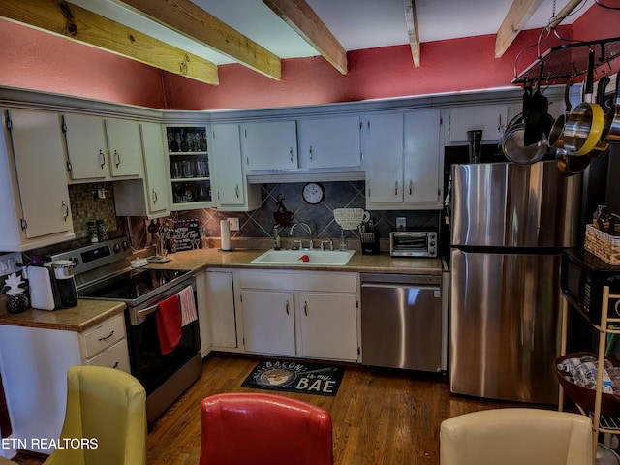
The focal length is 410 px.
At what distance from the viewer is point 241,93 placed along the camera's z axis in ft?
12.3

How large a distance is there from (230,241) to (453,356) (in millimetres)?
2117

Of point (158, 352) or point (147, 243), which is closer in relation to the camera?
point (158, 352)

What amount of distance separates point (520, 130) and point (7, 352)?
318cm

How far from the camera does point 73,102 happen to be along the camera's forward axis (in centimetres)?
251

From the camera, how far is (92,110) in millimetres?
2658

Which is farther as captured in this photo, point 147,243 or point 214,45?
point 147,243

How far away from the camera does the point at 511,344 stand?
2.66m

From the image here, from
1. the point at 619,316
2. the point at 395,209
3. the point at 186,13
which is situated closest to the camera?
the point at 619,316

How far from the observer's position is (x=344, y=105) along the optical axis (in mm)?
3188

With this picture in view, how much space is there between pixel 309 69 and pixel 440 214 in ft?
5.40

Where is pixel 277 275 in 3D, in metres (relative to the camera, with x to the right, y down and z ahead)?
(-0.25, 0.34, 3.24)

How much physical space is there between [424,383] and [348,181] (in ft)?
5.61

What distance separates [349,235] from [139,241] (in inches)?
70.8

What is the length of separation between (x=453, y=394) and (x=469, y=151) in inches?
66.7

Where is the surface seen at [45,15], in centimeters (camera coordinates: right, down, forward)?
(-138, -112, 214)

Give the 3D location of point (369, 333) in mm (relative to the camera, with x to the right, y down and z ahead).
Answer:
(449, 763, 3109)

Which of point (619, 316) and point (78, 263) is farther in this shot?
point (78, 263)

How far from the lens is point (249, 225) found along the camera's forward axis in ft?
12.7

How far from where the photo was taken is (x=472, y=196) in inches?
102

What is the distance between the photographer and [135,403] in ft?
4.66

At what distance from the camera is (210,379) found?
3.19 metres

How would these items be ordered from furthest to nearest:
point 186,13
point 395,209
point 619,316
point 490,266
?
point 395,209 → point 490,266 → point 186,13 → point 619,316
